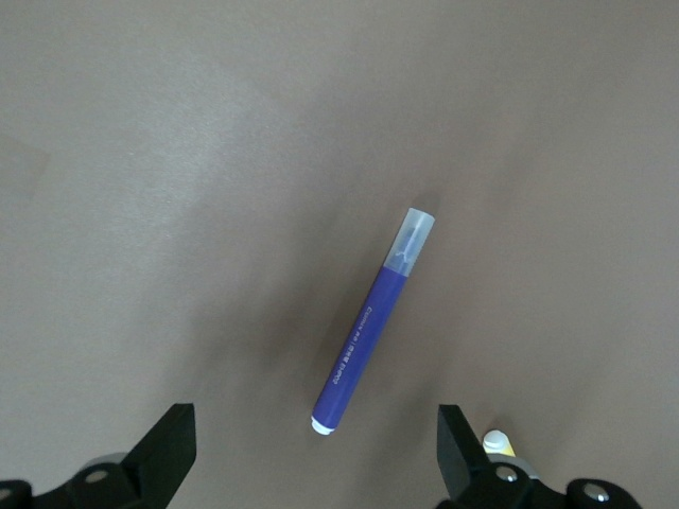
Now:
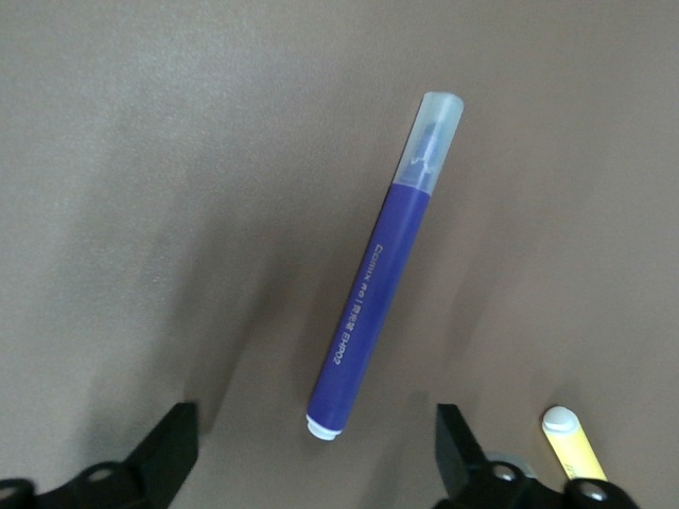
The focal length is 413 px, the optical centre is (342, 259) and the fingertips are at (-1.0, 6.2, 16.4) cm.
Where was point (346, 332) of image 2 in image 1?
[343, 363]
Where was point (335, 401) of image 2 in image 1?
[332, 408]
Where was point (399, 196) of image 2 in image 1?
[386, 276]
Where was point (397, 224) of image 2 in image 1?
[383, 294]
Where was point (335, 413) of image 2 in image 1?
[331, 416]
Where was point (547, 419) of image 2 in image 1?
[486, 439]
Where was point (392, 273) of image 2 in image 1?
[378, 325]
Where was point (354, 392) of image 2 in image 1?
[345, 404]
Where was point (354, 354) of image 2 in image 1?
[348, 377]
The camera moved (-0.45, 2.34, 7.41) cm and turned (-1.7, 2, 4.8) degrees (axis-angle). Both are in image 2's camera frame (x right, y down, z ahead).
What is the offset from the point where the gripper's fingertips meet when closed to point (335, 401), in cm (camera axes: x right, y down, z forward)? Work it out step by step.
In image 1: (332, 408)
Lens distortion: small
With the camera's turn undone = (332, 408) rotated by (1.7, -2, -4.8) degrees = (330, 395)
Disparity in y = 395 − 401 = -6 px, too small to triangulate
Estimated depth ≈ 15.0 cm
Right of the camera = (x − centre x) × depth / focal length = (335 − 342) × 15.0 / 413 = -0.3 cm
Down from the camera = (y − centre y) × depth / focal length = (401 − 259) × 15.0 / 413 = 5.2 cm
From the fingertips = (right, down, depth) − fingertips = (-0.3, 5.2, 15.0) − (-1.0, 6.2, 16.4) = (0.7, -1.0, -1.4) cm
Between the fingers? maybe
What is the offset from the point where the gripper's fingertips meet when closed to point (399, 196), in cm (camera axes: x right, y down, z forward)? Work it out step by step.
In image 1: (386, 276)
Lens distortion: small
With the camera's turn undone = (386, 276) rotated by (1.7, -2, -4.8) degrees = (372, 261)
Disparity in y = 261 − 196 = 65 px
Pixels from centre = 261 − 259 = 2 px
Depth = (focal length × move down − pixels from centre × move ahead) / disparity = (413 × 2.34 − 2 × 7.41) / 65 = (966.42 − 14.82) / 65 = 951.6 / 65 = 14.6 cm
Right of the camera = (x − centre x) × depth / focal length = (399 − 342) × 14.6 / 413 = 2.0 cm
Down from the camera = (y − centre y) × depth / focal length = (196 − 259) × 14.6 / 413 = -2.2 cm
From the fingertips = (right, down, depth) − fingertips = (2.0, -2.2, 14.6) − (-1.0, 6.2, 16.4) = (3.0, -8.4, -1.8) cm
Between the fingers? no
